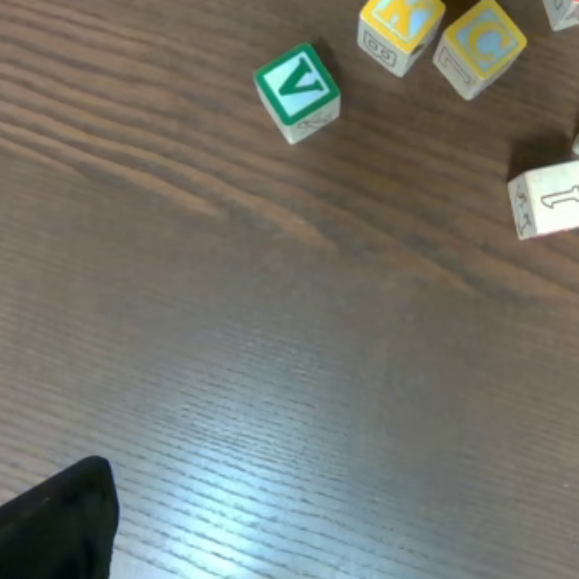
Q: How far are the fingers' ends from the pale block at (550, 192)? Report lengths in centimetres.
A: 20.7 cm
